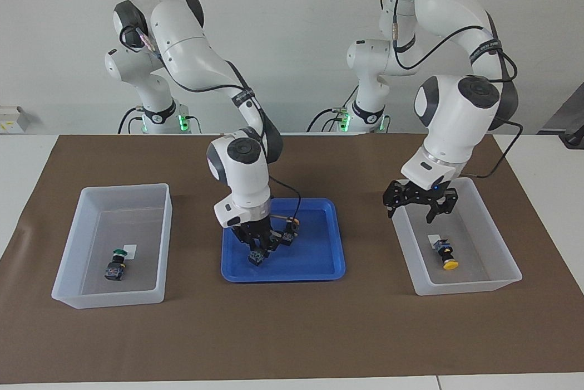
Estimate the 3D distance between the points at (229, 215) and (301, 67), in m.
1.243
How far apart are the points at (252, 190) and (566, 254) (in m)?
0.963
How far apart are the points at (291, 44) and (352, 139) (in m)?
0.683
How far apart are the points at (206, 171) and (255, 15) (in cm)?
83.8
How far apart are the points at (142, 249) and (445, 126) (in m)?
0.804
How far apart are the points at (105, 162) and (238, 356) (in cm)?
76.4
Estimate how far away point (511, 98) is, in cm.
63.0
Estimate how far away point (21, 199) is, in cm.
105.0
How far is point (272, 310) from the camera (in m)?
0.872
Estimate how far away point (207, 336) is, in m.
0.829
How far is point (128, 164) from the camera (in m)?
1.146
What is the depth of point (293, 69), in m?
1.753
